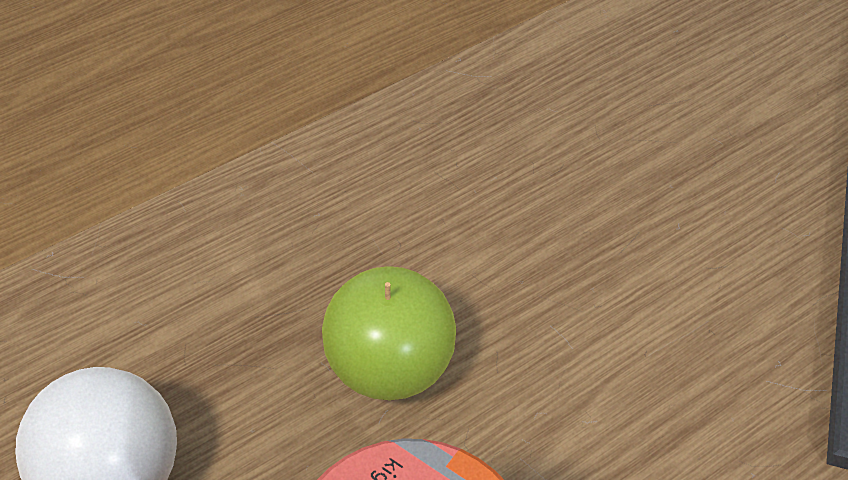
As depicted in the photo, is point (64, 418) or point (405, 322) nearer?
point (64, 418)

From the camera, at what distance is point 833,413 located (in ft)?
1.640

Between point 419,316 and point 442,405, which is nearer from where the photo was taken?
point 419,316

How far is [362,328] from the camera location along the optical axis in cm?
47.3

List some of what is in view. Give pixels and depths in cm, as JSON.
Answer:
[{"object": "ball", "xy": [97, 429], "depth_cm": 42.9}]

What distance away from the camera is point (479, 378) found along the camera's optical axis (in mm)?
520

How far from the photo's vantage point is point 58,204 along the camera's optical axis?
1554 millimetres

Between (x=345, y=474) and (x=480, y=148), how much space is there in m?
0.299

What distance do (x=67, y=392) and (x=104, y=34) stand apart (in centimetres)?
146.1

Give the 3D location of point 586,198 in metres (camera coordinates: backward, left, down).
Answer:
(-0.592, -0.091, -0.023)

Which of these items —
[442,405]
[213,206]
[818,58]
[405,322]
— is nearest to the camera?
[405,322]

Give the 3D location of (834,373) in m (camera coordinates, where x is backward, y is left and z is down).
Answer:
(-0.517, -0.200, 0.065)

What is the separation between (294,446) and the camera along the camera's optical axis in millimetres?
496

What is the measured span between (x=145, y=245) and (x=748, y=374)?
0.319 m

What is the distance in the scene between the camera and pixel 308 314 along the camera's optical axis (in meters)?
0.542

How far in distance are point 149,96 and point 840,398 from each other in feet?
4.553

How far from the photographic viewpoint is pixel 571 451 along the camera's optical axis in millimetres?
495

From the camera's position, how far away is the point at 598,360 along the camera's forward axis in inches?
20.72
